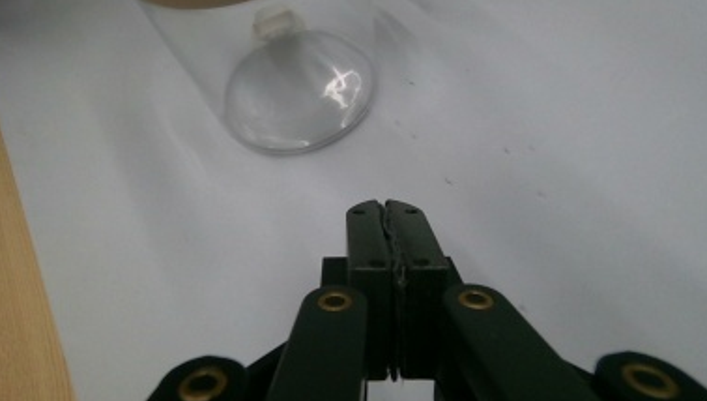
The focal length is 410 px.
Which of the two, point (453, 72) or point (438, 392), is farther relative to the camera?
point (453, 72)

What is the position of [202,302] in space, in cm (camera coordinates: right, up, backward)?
(-5.8, -3.9, -15.4)

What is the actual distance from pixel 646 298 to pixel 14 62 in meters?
0.324

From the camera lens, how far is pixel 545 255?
146 mm

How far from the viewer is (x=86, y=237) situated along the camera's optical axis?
0.172 meters

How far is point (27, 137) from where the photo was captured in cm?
20.2

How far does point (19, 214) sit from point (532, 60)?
0.828 feet

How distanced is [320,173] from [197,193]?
55mm

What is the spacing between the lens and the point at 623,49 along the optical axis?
18.2 cm

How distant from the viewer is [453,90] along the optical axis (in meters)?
0.183

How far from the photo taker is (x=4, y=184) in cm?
20.3

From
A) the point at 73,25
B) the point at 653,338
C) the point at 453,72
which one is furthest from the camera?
the point at 73,25

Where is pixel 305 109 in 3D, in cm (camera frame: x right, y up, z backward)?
(-2.2, 4.2, -18.9)

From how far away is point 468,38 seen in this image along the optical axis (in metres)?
0.195

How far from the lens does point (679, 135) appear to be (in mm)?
160

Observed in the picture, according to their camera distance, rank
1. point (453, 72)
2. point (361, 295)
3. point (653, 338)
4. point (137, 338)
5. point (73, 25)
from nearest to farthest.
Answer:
point (361, 295)
point (653, 338)
point (137, 338)
point (453, 72)
point (73, 25)

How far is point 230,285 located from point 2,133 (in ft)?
0.512

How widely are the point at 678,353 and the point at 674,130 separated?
0.087 m

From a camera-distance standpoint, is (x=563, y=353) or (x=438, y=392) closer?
(x=438, y=392)

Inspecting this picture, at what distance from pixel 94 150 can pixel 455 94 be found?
0.172m

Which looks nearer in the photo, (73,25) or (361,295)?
(361,295)

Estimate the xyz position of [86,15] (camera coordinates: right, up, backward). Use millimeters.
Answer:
(-159, 110, -239)

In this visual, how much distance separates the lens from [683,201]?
0.149 metres
